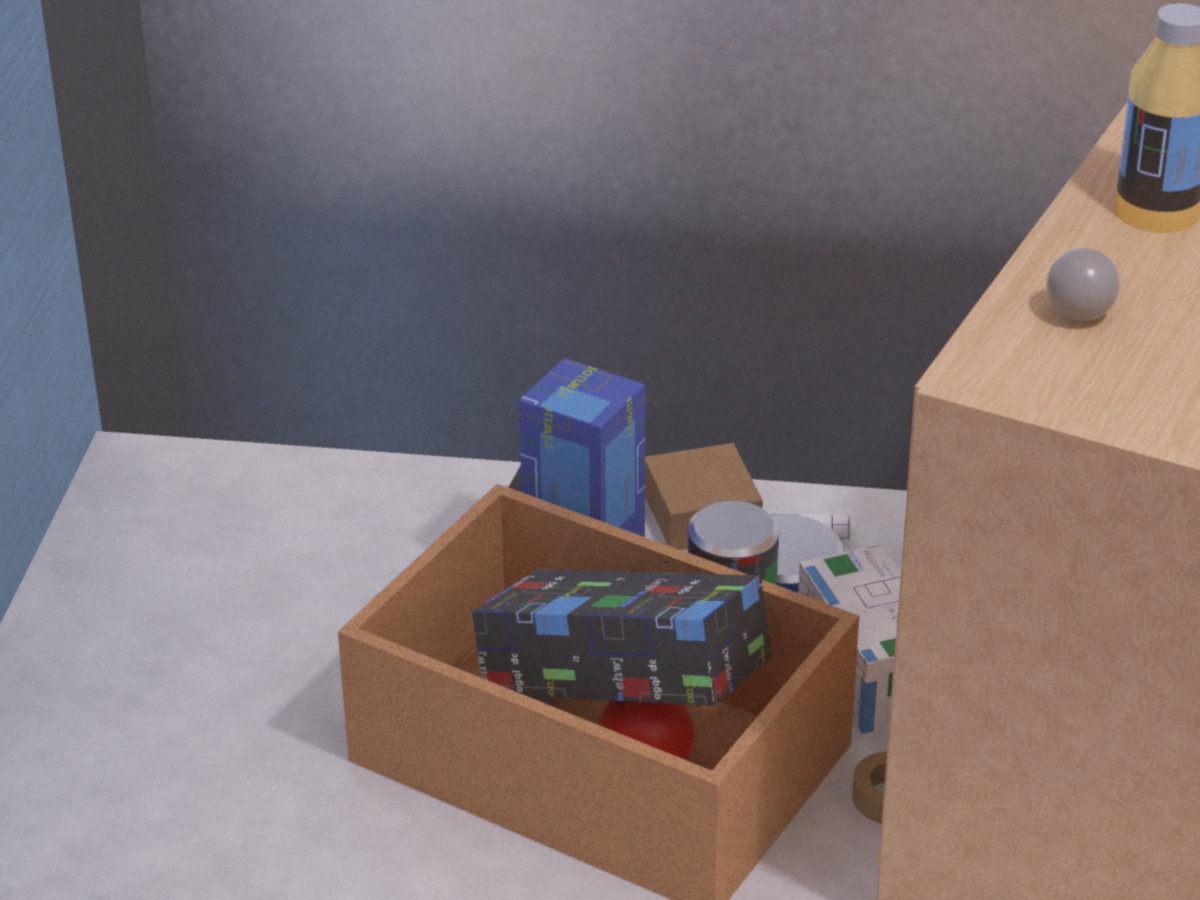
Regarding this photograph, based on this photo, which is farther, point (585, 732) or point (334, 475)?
point (334, 475)

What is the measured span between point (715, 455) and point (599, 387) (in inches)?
9.14

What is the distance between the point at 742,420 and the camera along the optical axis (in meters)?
2.50

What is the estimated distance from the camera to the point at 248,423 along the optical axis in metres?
2.58

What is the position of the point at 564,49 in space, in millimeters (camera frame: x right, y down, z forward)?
(-31, -348, 2295)

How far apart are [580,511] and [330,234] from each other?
607 mm

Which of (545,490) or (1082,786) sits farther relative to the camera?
(545,490)

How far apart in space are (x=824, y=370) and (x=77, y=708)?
0.83m

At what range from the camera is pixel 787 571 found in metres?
2.01

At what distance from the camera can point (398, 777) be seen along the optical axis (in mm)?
1868

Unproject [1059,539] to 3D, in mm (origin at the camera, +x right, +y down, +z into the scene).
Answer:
(263, 51, 1513)

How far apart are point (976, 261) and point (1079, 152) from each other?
14.1cm

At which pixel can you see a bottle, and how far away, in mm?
(1163, 129), 1605 mm

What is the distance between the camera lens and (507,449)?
8.381 feet

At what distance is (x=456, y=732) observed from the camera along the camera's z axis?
5.928ft

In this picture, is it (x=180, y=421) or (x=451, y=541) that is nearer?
(x=451, y=541)

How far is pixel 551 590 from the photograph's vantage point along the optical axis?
6.058ft

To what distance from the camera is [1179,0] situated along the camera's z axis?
2.19 metres
